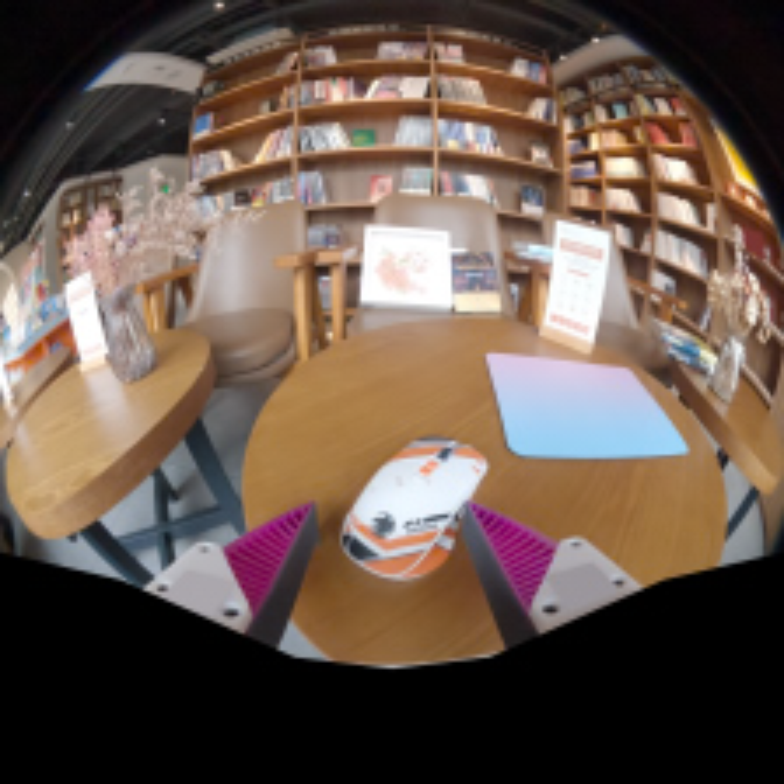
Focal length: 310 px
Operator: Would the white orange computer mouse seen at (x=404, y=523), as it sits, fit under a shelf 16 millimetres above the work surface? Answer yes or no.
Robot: no
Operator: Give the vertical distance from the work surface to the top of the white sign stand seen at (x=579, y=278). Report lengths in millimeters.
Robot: 200
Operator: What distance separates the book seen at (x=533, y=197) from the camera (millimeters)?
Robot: 1583
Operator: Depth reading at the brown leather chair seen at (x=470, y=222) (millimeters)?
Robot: 941
